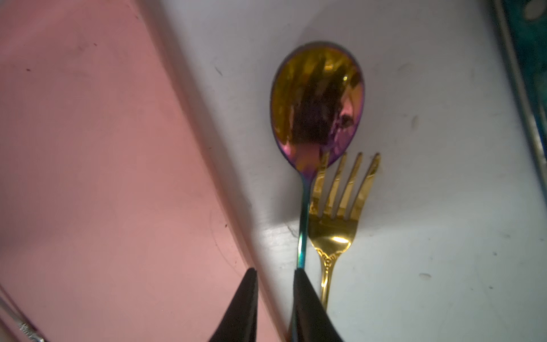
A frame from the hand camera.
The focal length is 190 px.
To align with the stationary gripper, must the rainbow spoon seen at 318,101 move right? No.
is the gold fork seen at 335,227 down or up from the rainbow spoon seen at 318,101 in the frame down
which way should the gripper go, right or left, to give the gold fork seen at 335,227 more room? left
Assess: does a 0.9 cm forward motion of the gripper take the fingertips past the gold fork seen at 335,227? No.
